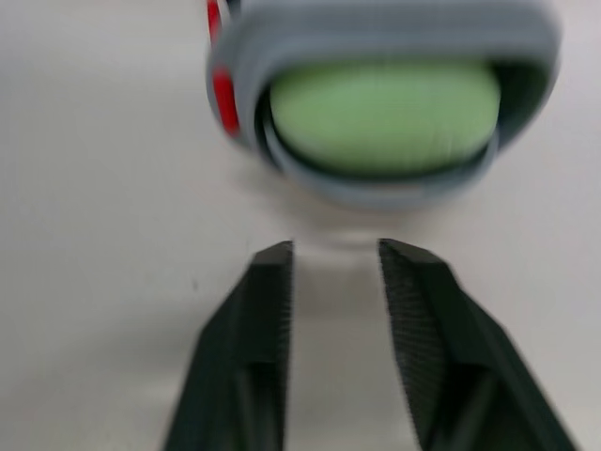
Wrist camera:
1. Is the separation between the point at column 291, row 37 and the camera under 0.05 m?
no
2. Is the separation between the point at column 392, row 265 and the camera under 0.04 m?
no
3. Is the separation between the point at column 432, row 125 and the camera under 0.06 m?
no
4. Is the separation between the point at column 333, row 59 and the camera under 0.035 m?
no
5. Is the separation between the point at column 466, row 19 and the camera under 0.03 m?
no
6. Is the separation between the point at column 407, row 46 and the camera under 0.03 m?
no
